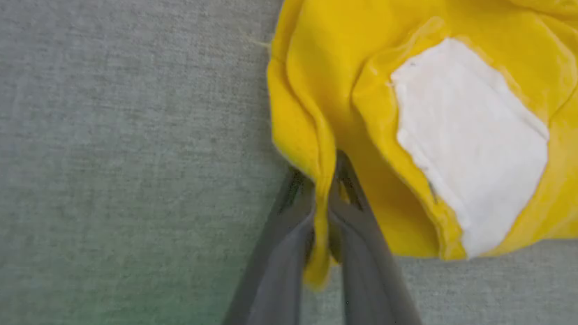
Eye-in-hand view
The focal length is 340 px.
In this image, the depth of the surface at (443, 299) is roughly 110mm.
Measured from the camera, the surface at (105, 100) is 93mm away.
From the surface at (105, 100) to the surface at (443, 299) it is 119mm.
